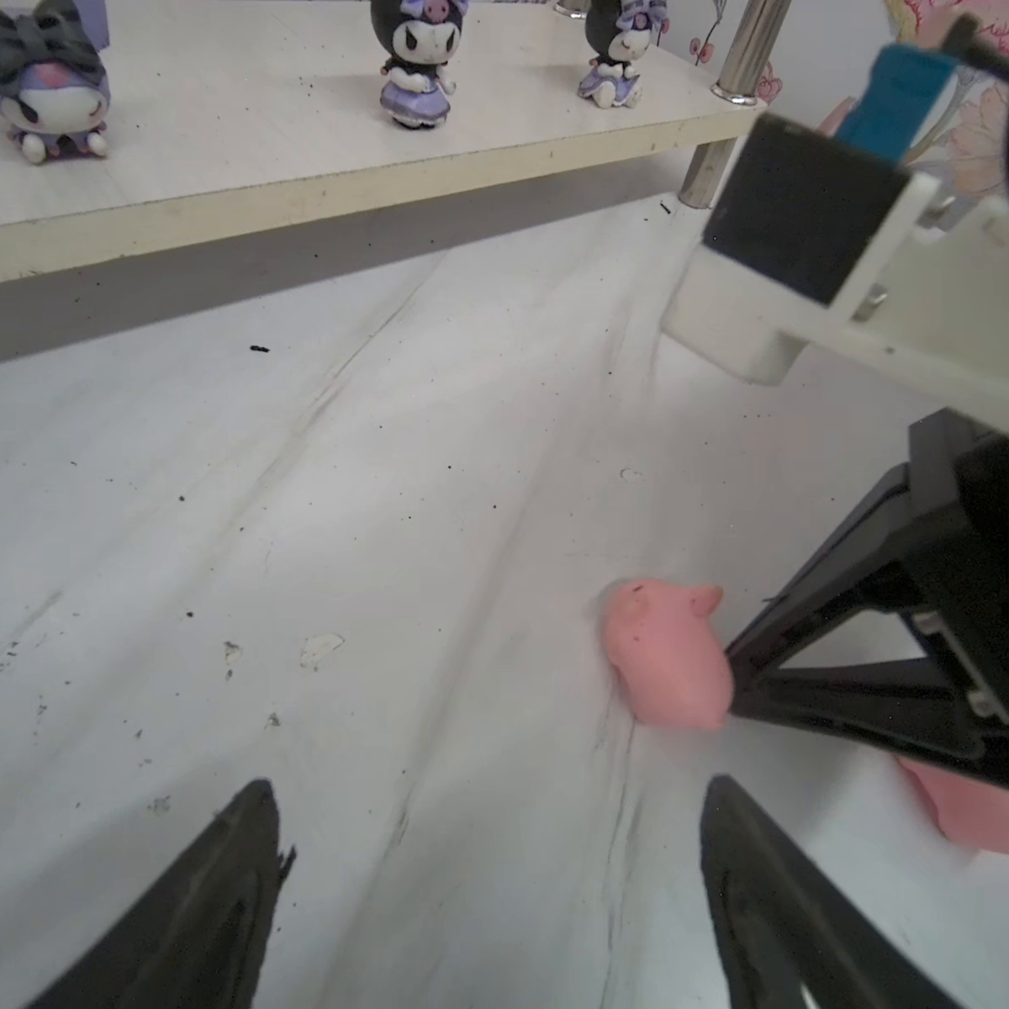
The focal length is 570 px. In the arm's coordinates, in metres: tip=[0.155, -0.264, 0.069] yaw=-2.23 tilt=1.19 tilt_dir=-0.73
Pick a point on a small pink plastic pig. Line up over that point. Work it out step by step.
Small pink plastic pig: pixel (660, 642)
Going straight down, the gripper lands at: (443, 885)
Offset right in the picture ≈ 0.057 m
Offset up in the picture ≈ 0.053 m
Picture right, in the arm's axes = (cos(yaw), sin(yaw)) = (cos(-2.23), sin(-2.23)) = (-0.612, -0.790)
Picture up, in the arm's axes = (-sin(yaw), cos(yaw)) = (0.790, -0.612)
Move = offset right × picture right + offset up × picture up = 0.057 × (-0.612, -0.790) + 0.053 × (0.790, -0.612) = (0.007, -0.077) m
Target = tip + move = (0.155, -0.264) + (0.007, -0.077) = (0.162, -0.341) m
Length of the move = √(0.007² + (-0.077)²) = 0.077 m
Lined up before moving (within 0.02 m)? 0.077 ≥ 0.02, so no
